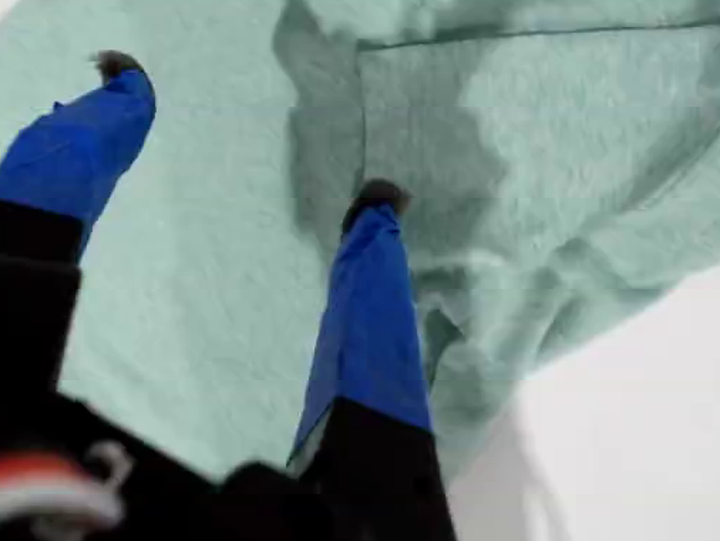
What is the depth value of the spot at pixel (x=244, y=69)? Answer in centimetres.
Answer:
27.3 centimeters
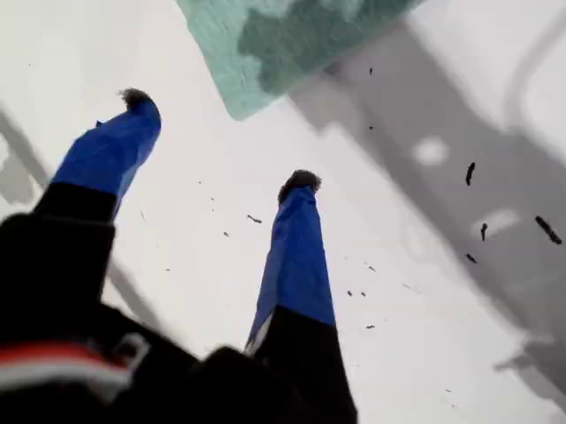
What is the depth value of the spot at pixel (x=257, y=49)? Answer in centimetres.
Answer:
21.8 centimeters
